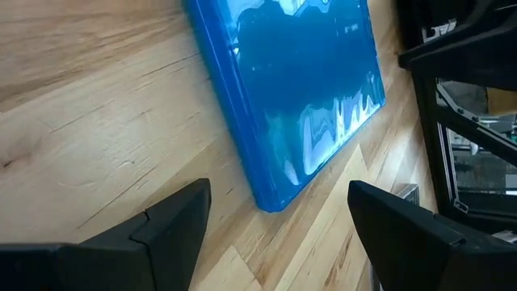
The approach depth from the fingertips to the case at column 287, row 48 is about 51 mm.
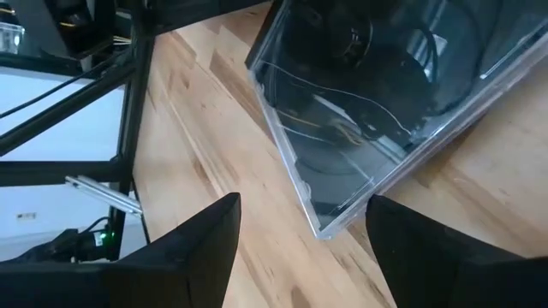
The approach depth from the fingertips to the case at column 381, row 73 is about 41 mm.
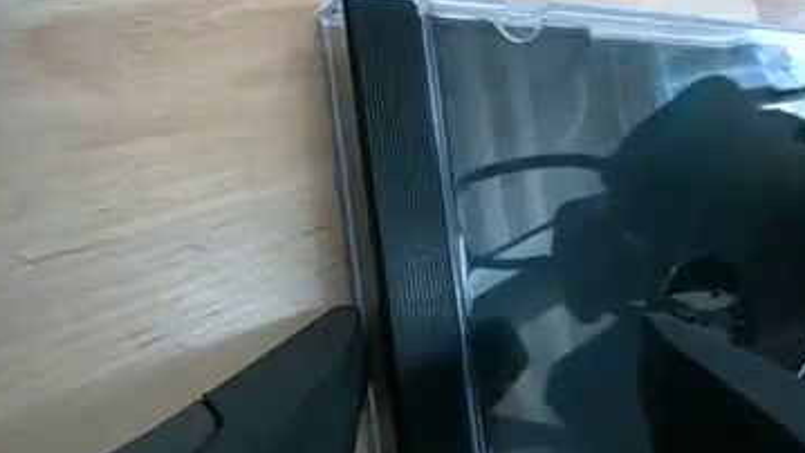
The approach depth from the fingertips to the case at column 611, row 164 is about 36 mm.
